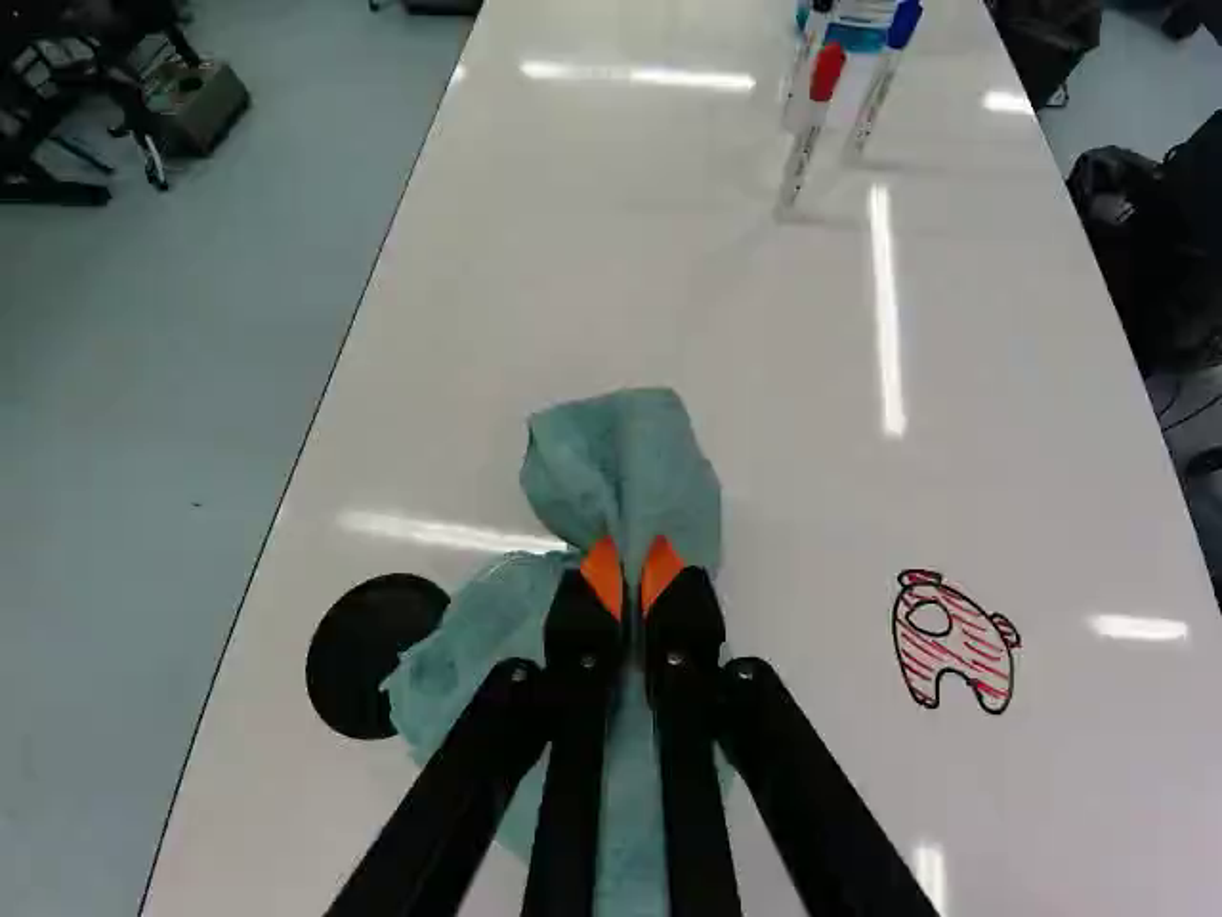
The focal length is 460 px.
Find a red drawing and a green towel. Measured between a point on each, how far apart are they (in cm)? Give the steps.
Red drawing: pixel (944, 631), depth ~ 26.3 cm
Green towel: pixel (617, 467), depth ~ 20.2 cm
Offset in the image plane ~ 21.1 cm
Depth offset = 26.3 - 20.2 = 6.1 cm
Distance = sqrt(offset in the image plane**2 + depth offset**2) = sqrt(21.1**2 + 6.1**2) = 22.0 cm
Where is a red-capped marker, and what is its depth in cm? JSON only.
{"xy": [829, 65], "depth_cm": 29.0}
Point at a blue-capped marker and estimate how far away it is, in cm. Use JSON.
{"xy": [892, 52], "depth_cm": 33.5}
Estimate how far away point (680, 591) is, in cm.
15.0
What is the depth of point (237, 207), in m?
1.51
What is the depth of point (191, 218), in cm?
150.2
